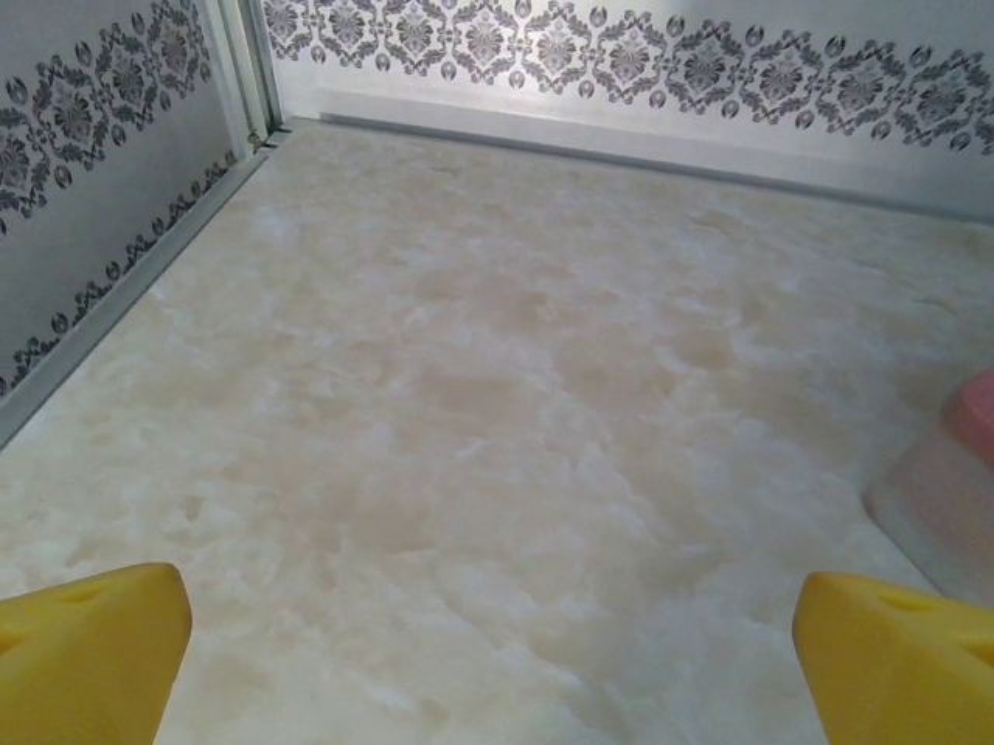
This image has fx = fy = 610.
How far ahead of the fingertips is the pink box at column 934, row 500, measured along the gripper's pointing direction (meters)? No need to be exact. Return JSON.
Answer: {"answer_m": 0.15}
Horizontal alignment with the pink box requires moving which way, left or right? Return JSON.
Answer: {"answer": "right"}
